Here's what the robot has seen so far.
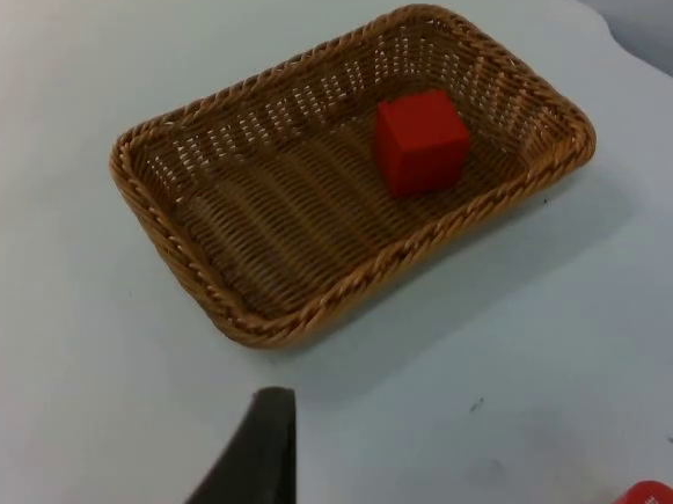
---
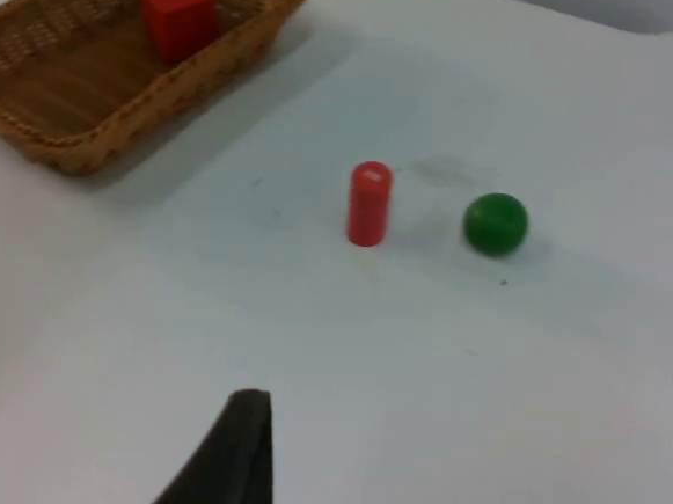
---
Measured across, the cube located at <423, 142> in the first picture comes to 6.6 cm.
